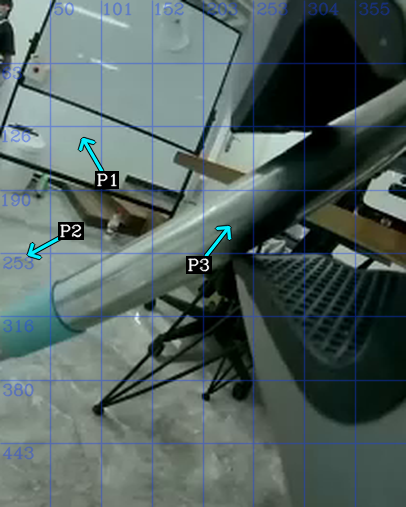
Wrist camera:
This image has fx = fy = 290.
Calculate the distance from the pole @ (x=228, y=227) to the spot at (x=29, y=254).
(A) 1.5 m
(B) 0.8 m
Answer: A
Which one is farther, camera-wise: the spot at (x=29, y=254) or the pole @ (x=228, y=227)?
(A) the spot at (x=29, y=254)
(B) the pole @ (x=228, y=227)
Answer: A
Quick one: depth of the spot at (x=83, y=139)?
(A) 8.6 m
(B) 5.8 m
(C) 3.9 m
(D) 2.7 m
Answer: D
